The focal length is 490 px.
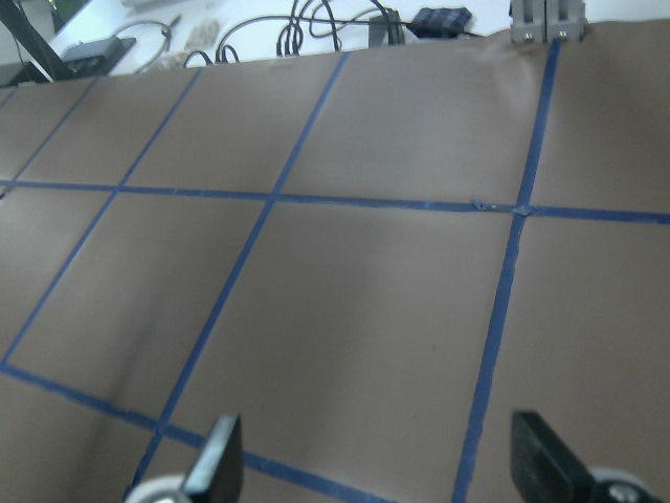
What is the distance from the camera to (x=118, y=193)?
2.019ft

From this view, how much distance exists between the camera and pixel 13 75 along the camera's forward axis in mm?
1013

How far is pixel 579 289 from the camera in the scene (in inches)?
13.53

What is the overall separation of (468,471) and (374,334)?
11.8cm

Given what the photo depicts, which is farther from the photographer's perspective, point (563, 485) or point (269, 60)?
point (269, 60)

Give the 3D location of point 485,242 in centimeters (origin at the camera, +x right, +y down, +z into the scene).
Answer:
(11.9, -0.7, 39.2)

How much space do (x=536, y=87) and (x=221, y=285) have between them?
0.356 m

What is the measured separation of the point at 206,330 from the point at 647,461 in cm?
34.1

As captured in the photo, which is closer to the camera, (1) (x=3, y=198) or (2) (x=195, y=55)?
(1) (x=3, y=198)

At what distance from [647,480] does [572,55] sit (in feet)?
1.260

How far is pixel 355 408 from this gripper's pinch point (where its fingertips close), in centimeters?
20.0

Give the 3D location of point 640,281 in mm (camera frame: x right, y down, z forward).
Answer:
(207, 20, 332)

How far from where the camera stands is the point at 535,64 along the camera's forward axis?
1.591 ft

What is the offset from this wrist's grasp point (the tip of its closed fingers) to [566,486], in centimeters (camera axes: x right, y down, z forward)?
(4.4, -0.1, -4.3)

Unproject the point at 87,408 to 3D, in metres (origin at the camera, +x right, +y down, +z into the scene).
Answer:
(-0.226, 0.141, 0.439)

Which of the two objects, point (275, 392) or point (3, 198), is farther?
point (3, 198)

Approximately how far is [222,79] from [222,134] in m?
0.125

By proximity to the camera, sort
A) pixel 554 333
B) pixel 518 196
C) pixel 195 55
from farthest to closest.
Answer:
pixel 195 55
pixel 518 196
pixel 554 333

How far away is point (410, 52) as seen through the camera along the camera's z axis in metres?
0.568

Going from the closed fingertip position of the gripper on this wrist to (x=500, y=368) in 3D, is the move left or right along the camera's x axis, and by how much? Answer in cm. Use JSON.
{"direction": "right", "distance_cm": 10.0}

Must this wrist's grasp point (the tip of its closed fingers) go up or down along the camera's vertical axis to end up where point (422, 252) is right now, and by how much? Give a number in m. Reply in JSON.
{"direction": "up", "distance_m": 0.057}

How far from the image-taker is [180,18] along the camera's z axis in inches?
40.61

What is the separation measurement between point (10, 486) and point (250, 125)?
0.439 m

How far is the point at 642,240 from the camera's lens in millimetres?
348

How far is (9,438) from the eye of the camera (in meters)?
0.451

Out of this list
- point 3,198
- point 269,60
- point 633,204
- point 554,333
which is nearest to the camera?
point 554,333

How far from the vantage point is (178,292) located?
480mm
